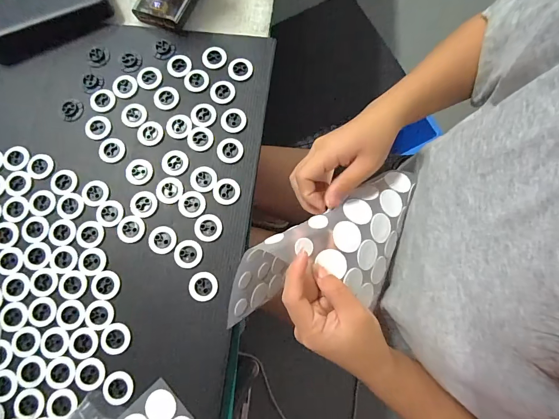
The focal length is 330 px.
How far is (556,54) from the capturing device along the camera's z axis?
0.248 metres

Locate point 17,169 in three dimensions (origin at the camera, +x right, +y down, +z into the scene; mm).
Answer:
(-288, -44, 361)

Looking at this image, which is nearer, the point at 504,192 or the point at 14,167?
the point at 504,192

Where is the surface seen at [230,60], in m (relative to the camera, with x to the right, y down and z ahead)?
(-0.058, -0.177, 0.389)

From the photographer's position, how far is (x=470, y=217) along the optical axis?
26.6 cm

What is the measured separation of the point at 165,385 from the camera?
313 millimetres

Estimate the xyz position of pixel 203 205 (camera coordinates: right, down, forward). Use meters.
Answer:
(-0.081, -0.004, 0.350)

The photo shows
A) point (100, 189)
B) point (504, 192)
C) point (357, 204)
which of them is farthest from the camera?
point (100, 189)

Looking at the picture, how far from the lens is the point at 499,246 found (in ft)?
0.802

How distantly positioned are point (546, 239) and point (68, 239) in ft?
1.376

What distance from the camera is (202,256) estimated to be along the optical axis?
1.112 ft

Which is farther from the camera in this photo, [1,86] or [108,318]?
[1,86]

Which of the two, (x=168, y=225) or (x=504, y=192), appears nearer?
(x=504, y=192)

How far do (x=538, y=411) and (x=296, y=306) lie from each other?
160mm

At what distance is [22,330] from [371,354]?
0.332m

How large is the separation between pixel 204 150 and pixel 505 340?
317 millimetres

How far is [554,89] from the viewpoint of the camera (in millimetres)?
227

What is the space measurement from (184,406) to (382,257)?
0.780 feet

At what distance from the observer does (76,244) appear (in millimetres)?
344

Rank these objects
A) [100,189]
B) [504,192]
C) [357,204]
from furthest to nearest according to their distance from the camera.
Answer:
[100,189] → [357,204] → [504,192]

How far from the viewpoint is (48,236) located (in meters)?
0.344

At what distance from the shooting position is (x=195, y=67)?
387 millimetres

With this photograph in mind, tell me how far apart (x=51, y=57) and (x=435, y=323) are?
50.3 centimetres
